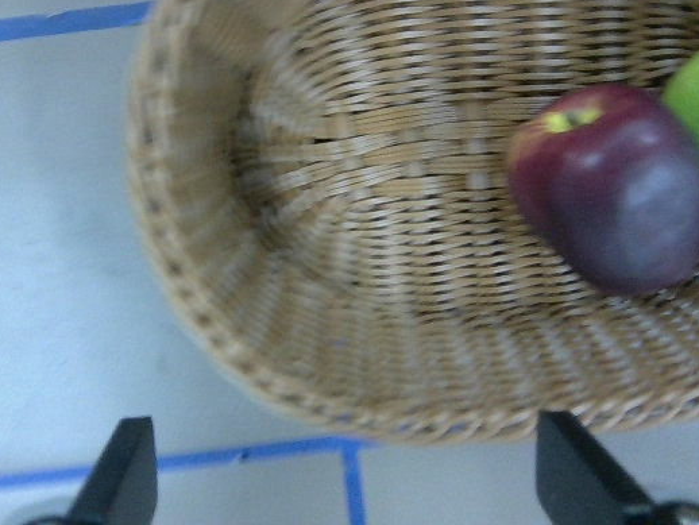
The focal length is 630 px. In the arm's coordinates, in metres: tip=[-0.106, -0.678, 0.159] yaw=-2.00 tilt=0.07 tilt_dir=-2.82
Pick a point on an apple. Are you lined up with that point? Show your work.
Apple: at (609, 181)
Where the gripper would land: (307, 273)
Gap right in the picture ≈ 0.111 m
Gap up in the picture ≈ 0.051 m
Picture right, in the arm's axes = (cos(yaw), sin(yaw)) = (cos(-2.00), sin(-2.00)) = (-0.416, -0.909)
Picture up, in the arm's axes = (-sin(yaw), cos(yaw)) = (0.909, -0.416)
Move = gap right × picture right + gap up × picture up = 0.111 × (-0.416, -0.909) + 0.051 × (0.909, -0.416) = (0.000, -0.122) m
New position = tip + move = (-0.106, -0.678) + (0.000, -0.122) = (-0.106, -0.800) m
Distance to move = √(0.000² + (-0.122)²) = 0.122 m
Lined up (within 0.02 m)? 0.122 ≥ 0.02, so no
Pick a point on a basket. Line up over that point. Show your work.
Basket: at (351, 45)
Where the gripper would land: (307, 273)
Gap right in the picture ≈ 0.023 m
Gap up in the picture ≈ 0.109 m
Picture right, in the arm's axes = (cos(yaw), sin(yaw)) = (cos(-2.00), sin(-2.00)) = (-0.416, -0.909)
Picture up, in the arm's axes = (-sin(yaw), cos(yaw)) = (0.909, -0.416)
Move = gap right × picture right + gap up × picture up = 0.023 × (-0.416, -0.909) + 0.109 × (0.909, -0.416) = (0.090, -0.066) m
New position = tip + move = (-0.106, -0.678) + (0.090, -0.066) = (-0.016, -0.744) m
Distance to move = √(0.090² + (-0.066)²) = 0.112 m
Lined up before moving (within 0.02 m)? 0.112 ≥ 0.02, so no
